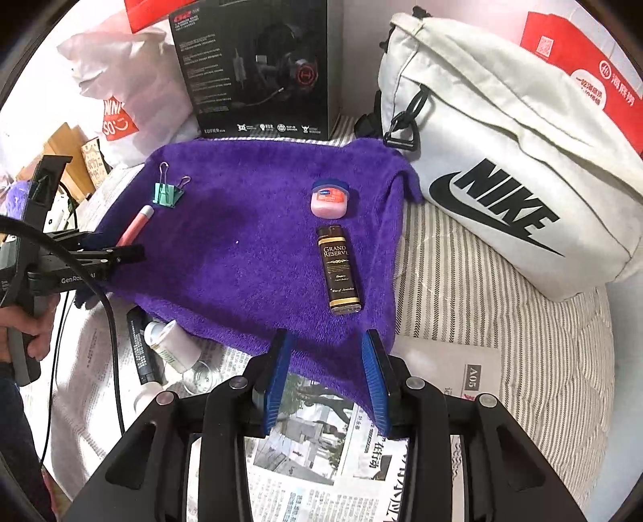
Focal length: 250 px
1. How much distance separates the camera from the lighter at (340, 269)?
about 19.3 centimetres
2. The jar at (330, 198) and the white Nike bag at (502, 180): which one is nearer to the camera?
the white Nike bag
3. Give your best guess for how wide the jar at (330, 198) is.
about 3.4 centimetres
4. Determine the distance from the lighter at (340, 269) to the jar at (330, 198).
about 6.9 centimetres
